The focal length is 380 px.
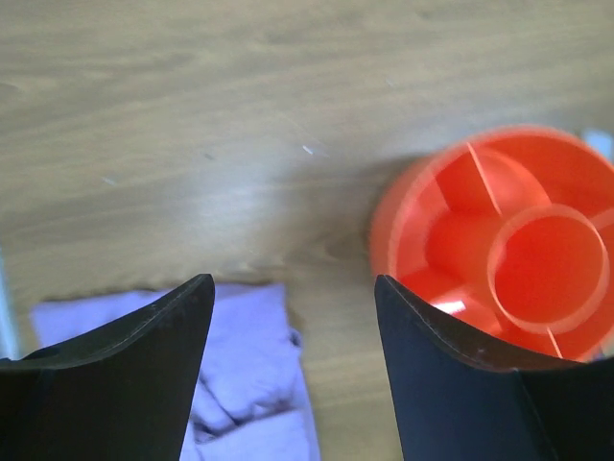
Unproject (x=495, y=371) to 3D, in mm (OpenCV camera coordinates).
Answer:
(27, 20, 55)

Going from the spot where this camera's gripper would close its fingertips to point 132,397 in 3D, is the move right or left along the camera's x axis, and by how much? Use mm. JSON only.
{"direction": "left", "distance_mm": 33}

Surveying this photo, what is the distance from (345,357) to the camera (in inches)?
12.34

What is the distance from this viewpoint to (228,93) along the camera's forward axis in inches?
11.30

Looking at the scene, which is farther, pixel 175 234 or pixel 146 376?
pixel 175 234

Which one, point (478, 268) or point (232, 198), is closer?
point (478, 268)

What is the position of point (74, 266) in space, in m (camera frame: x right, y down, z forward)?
(-0.187, 0.025, 0.297)

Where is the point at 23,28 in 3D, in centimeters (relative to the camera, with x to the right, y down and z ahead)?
(-21.2, -15.3, 27.6)

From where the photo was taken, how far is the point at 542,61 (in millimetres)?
293

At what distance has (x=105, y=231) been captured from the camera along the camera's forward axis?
0.967 feet

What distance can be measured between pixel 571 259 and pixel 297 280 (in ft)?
0.606

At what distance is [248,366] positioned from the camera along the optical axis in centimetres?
28.2

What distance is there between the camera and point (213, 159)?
0.957ft

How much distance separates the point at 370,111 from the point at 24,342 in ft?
1.097

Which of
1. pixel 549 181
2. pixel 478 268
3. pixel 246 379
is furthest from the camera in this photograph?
pixel 246 379

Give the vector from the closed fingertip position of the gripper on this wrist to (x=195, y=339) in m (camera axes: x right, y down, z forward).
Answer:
(-0.032, 0.016, -0.023)

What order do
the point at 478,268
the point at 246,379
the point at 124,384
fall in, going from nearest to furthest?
1. the point at 124,384
2. the point at 478,268
3. the point at 246,379

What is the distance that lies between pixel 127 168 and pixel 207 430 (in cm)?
20.7

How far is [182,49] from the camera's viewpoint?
0.282 m

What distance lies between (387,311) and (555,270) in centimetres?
14.7

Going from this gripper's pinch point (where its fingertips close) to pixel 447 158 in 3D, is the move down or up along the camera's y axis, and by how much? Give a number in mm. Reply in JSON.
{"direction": "up", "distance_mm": 61}

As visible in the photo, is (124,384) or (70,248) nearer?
(124,384)

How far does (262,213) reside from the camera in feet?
0.977

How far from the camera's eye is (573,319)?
7.57 inches

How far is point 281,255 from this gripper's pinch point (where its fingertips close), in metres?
0.154

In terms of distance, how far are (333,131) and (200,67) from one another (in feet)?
0.368

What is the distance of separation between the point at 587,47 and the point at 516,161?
0.127 m
